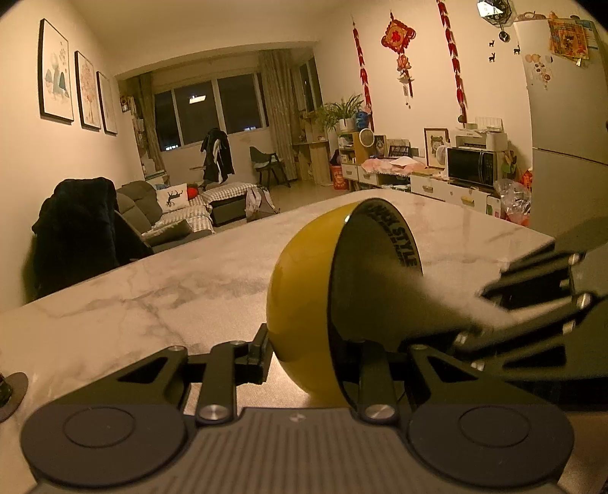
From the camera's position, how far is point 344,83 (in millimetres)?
3652

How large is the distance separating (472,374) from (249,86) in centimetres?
602.8

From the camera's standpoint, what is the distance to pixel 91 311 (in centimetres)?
33.7

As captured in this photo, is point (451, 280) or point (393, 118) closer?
point (451, 280)

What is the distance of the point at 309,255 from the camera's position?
0.374ft

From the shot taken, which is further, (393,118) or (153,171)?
(153,171)

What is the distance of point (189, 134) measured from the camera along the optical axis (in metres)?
4.657

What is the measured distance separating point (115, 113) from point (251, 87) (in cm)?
300.0

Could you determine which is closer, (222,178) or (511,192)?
(511,192)

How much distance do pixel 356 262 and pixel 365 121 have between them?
394.3cm

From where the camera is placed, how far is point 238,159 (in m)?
5.112

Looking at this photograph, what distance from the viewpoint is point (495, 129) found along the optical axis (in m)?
1.616

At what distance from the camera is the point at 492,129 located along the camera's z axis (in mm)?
1622

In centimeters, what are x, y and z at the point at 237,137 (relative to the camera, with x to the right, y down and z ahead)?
(-115.7, -244.7, 500.5)

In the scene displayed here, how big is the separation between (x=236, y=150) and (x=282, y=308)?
5530 mm

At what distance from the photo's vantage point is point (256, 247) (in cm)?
43.4

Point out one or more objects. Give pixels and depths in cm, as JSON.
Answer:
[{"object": "marble table", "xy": [152, 296], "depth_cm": 34.5}]

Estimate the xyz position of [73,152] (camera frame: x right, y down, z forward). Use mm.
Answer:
(-1663, -829, 1487)
